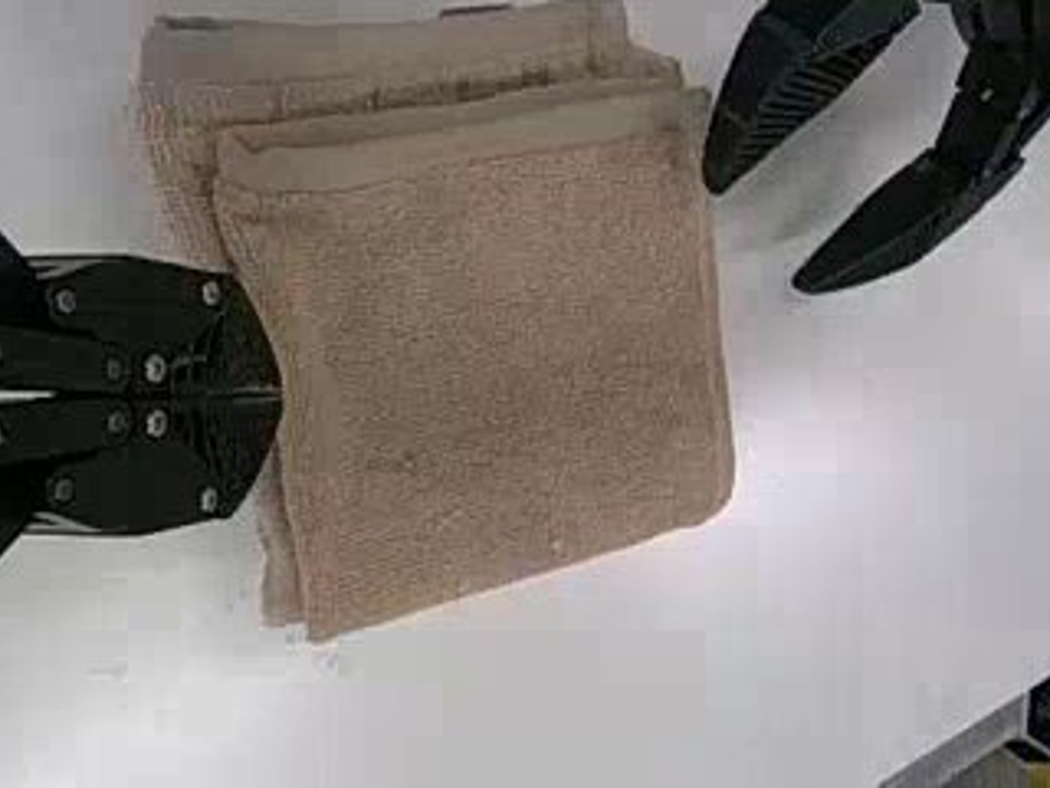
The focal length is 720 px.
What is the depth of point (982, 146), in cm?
27.5
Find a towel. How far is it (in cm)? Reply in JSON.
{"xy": [467, 241], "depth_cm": 24.2}
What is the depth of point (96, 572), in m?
0.259
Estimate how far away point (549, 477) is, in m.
0.264
